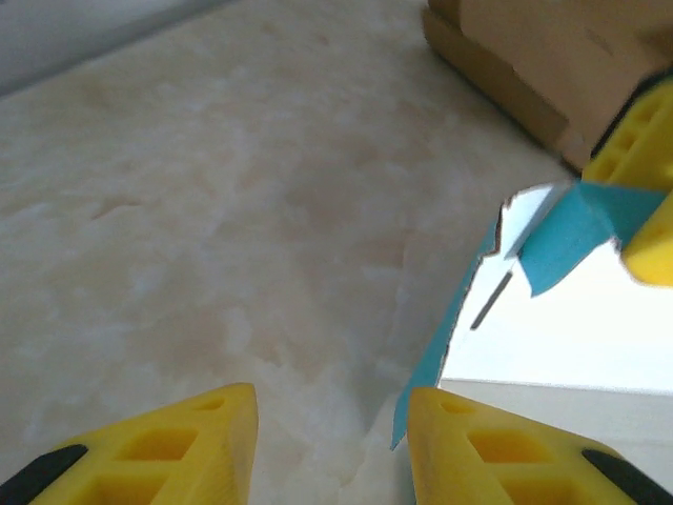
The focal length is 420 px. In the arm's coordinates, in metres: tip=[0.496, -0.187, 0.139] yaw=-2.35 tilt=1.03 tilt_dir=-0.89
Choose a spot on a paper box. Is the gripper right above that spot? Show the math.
Paper box: pixel (529, 351)
Where the gripper would land: (286, 462)
Gap right in the picture ≈ 0.118 m
Gap up in the picture ≈ 0.051 m
Picture right, in the arm's axes = (cos(yaw), sin(yaw)) = (cos(-2.35), sin(-2.35)) = (-0.703, -0.711)
Picture up, in the arm's axes = (-sin(yaw), cos(yaw)) = (0.711, -0.703)
Move = gap right × picture right + gap up × picture up = 0.118 × (-0.703, -0.711) + 0.051 × (0.711, -0.703) = (-0.047, -0.120) m
New position = tip + move = (0.496, -0.187) + (-0.047, -0.120) = (0.449, -0.307) m
Distance to move = √((-0.047)² + (-0.120)²) = 0.129 m
Lined up (within 0.02 m)? 0.129 ≥ 0.02, so no
